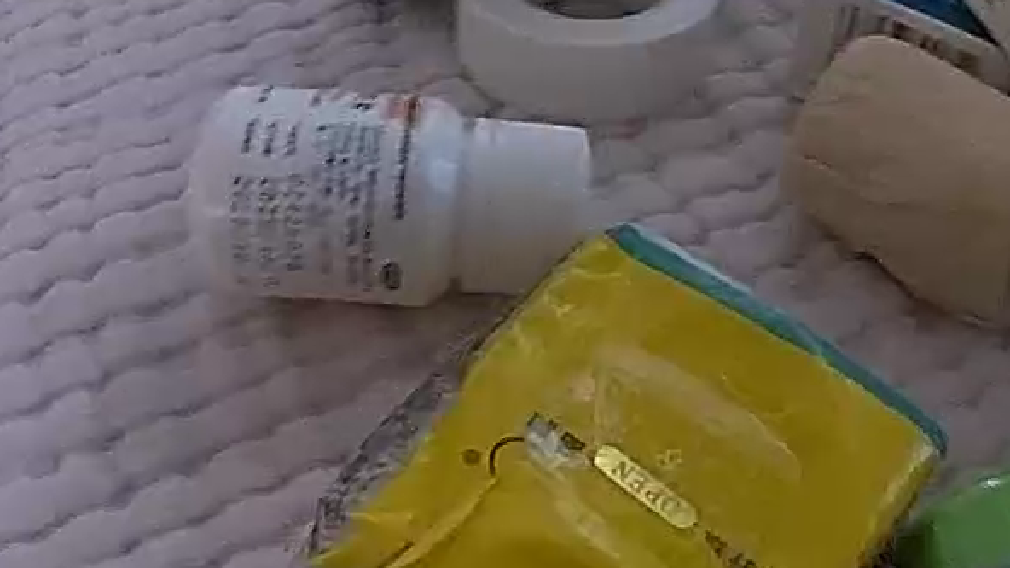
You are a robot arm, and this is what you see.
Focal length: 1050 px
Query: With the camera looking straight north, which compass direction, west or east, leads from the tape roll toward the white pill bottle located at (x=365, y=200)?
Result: west
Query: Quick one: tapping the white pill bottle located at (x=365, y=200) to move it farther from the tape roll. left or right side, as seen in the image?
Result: right
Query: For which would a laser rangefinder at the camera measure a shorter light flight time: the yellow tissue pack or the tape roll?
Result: the yellow tissue pack
